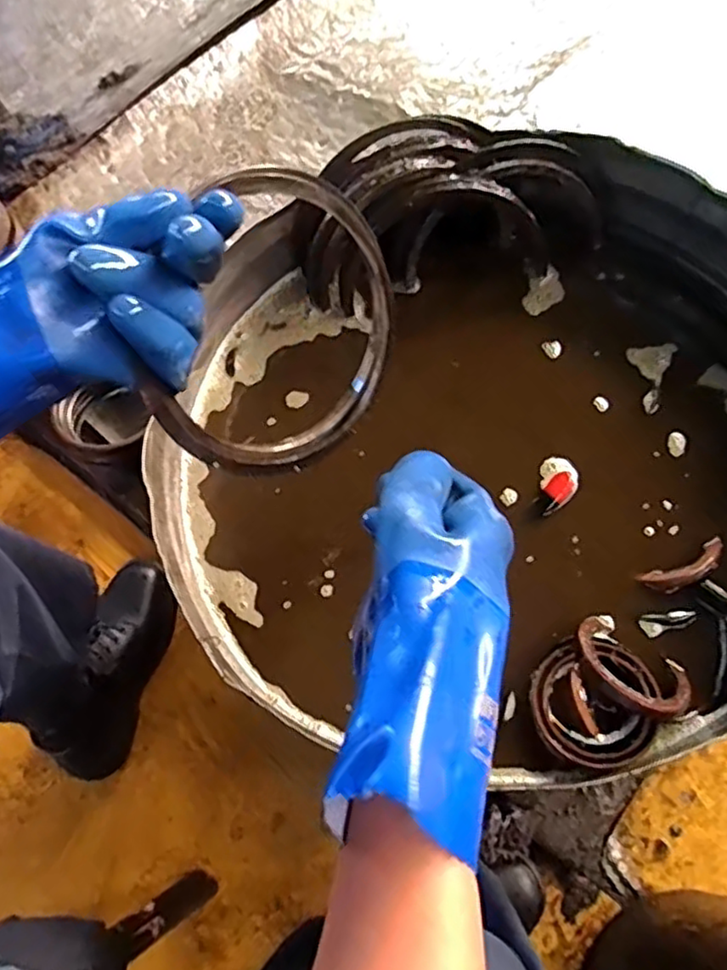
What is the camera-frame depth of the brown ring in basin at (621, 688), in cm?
47.0
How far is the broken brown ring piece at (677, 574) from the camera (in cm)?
50.4
